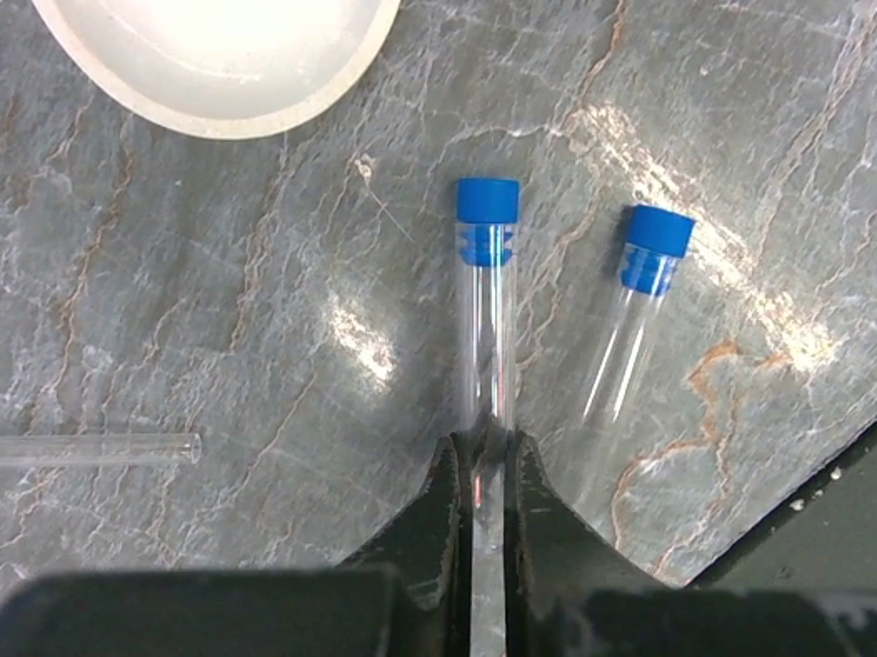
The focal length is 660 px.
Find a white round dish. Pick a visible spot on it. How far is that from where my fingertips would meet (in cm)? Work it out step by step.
Where the fingertips would meet: at (493, 454), depth ≈ 14.9 cm
White round dish: at (222, 54), depth ≈ 11.5 cm
Ahead = object depth - fingertip depth = 11.5 - 14.9 = -3.4 cm
Right of the fingertips ≈ -4.8 cm
Down from the fingertips ≈ -7.5 cm
Total distance = √(ahead² + right² + down²) = √((-3.4)² + (-4.8)² + (-7.5)²) = 9.5 cm
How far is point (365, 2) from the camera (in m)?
0.109
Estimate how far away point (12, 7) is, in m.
0.127
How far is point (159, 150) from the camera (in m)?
0.134
